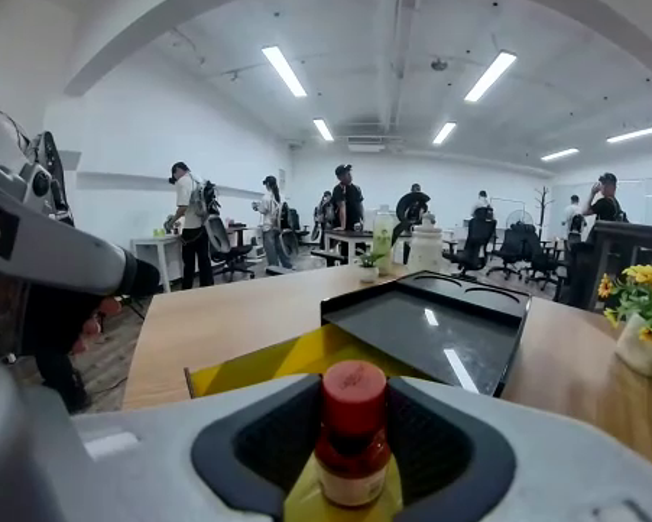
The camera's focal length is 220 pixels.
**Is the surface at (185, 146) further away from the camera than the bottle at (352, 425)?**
yes

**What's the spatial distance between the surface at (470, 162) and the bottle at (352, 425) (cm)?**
618.2 centimeters

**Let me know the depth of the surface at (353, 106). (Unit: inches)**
158.9 inches

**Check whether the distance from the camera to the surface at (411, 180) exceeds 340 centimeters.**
yes

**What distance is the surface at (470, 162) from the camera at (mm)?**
4465 millimeters

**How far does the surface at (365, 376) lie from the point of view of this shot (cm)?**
9.2 centimeters

